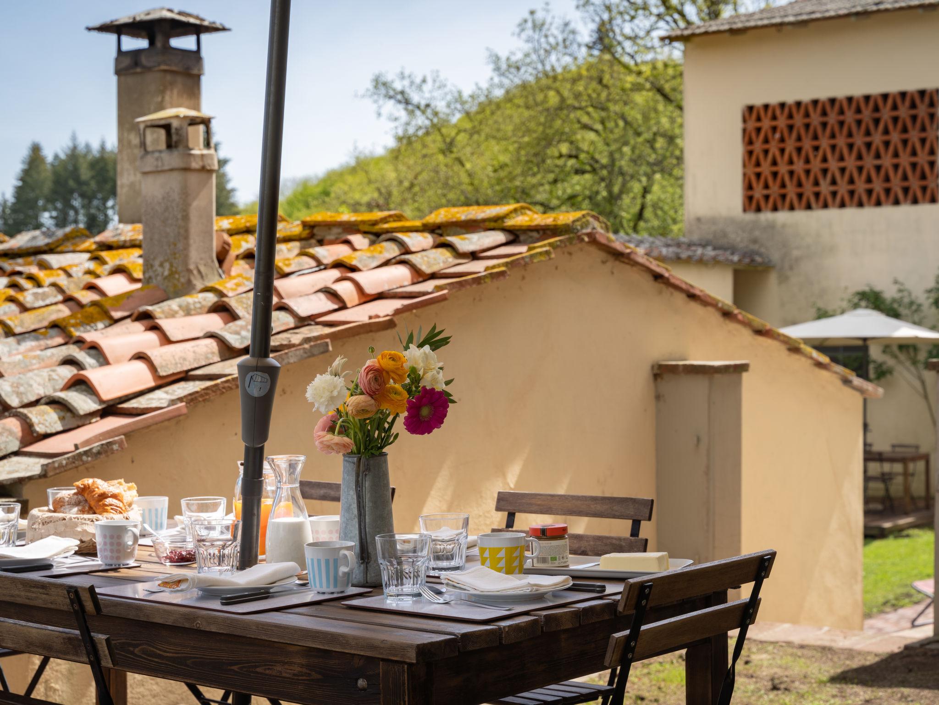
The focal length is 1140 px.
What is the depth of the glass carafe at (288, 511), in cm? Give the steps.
Edge pixels: (289, 454), (288, 561)
True size ≈ 29.0 cm
Apparent size = √((289 − 288)² + (561 − 454)²) = 107 px
Distance from the camera = focal length × true size ÷ apparent size = 1140 × 29.0 ÷ 107 = 309.0 cm
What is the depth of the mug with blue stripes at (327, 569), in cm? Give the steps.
Edge pixels: (329, 540), (329, 593)
True size ≈ 12.6 cm
Apparent size = 593 − 540 = 53 px
Distance from the camera = focal length × true size ÷ apparent size = 1140 × 12.6 ÷ 53 = 271.0 cm
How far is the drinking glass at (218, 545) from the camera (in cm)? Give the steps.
Edge pixels: (215, 518), (216, 573)
True size ≈ 14.3 cm
Apparent size = √((216 − 215)² + (573 − 518)²) = 55 px
Distance from the camera = focal length × true size ÷ apparent size = 1140 × 14.3 ÷ 55 = 296.4 cm
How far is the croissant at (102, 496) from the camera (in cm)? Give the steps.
Edge pixels: (76, 490), (137, 490)
True size ≈ 18.7 cm
Apparent size = 137 − 76 = 61 px
Distance from the camera = focal length × true size ÷ apparent size = 1140 × 18.7 ÷ 61 = 349.5 cm
